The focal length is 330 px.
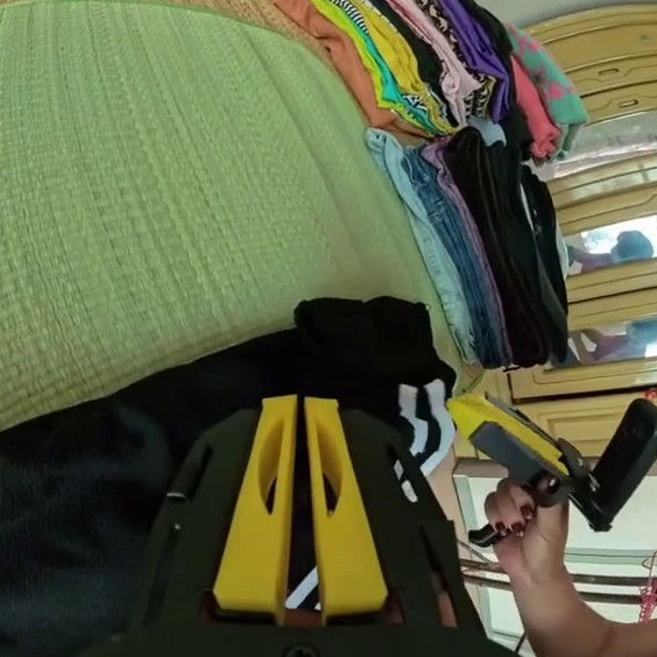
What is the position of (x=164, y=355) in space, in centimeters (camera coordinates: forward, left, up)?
(25.2, 13.5, -1.8)

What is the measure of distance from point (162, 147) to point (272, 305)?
215 mm

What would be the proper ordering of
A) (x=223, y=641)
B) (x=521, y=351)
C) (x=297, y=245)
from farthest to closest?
(x=521, y=351)
(x=297, y=245)
(x=223, y=641)

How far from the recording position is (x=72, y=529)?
0.137 m

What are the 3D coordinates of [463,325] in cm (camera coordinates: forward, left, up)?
(66.1, -27.8, 1.5)

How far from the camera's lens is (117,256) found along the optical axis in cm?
24.6

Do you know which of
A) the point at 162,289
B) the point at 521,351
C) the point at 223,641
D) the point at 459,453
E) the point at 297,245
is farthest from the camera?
the point at 459,453

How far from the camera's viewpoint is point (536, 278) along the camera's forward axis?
0.569 metres

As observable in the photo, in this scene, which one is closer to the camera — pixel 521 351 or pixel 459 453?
pixel 521 351

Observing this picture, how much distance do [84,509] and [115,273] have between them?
187mm

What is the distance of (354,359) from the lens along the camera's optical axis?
36.8 centimetres

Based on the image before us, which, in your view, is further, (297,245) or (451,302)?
(451,302)

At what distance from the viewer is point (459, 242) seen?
620 mm

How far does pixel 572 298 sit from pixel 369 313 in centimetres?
148.8

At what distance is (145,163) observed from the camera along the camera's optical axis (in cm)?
28.8

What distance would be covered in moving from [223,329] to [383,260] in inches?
13.21

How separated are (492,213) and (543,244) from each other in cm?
45.9

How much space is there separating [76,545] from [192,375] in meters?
0.148

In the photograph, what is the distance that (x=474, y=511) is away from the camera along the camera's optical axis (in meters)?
1.903

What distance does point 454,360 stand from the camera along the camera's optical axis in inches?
26.01

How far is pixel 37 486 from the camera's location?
13.0 centimetres

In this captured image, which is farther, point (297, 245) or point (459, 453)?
point (459, 453)

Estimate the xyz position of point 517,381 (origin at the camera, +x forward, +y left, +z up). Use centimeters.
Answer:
(162.8, -104.0, -23.7)
